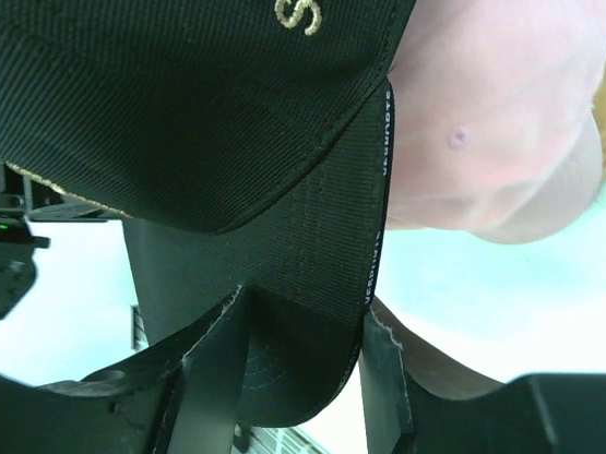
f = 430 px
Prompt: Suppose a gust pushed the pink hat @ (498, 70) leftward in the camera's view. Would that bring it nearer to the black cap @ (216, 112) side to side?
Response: yes

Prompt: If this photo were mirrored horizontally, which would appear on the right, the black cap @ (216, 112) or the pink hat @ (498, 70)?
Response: the black cap

